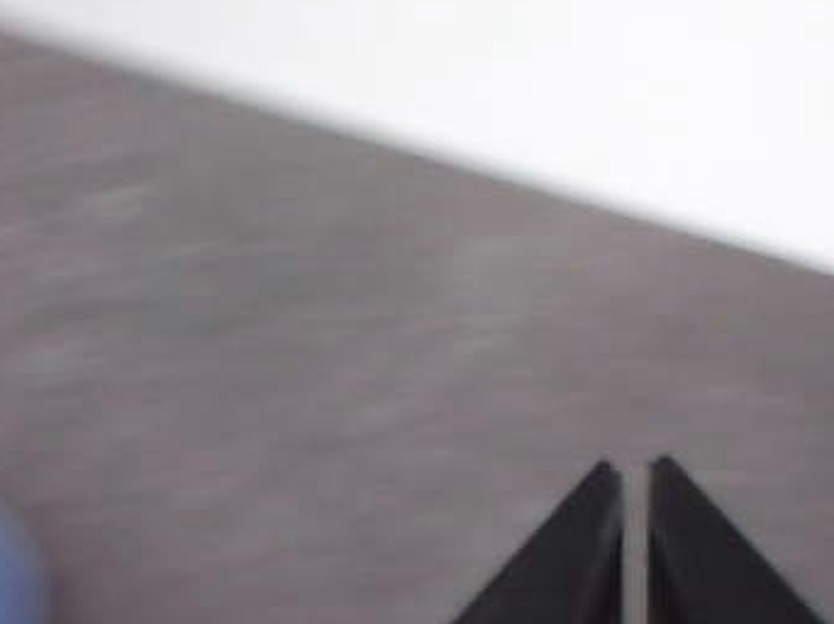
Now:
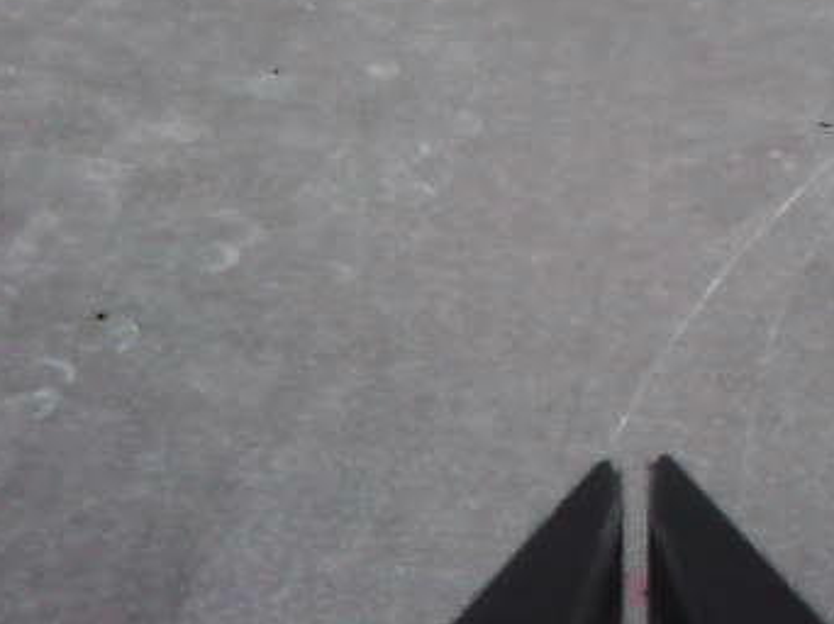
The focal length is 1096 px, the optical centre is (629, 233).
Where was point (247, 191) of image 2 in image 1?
hidden
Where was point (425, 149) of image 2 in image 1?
hidden
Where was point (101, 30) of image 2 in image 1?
[525, 399]
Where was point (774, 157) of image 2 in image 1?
out of view
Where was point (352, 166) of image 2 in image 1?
hidden
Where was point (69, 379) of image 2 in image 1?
out of view
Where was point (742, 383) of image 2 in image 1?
out of view
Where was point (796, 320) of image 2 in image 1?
out of view
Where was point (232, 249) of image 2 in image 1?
out of view
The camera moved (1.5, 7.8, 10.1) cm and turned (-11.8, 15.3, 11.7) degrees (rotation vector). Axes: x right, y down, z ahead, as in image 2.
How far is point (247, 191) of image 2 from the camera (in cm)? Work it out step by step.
Same point in image 1: hidden, so can't triangulate
Estimated depth ≈ 36.3 cm
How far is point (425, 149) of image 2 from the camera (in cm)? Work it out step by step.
Same point in image 1: hidden, so can't triangulate
Estimated depth ≈ 40.2 cm
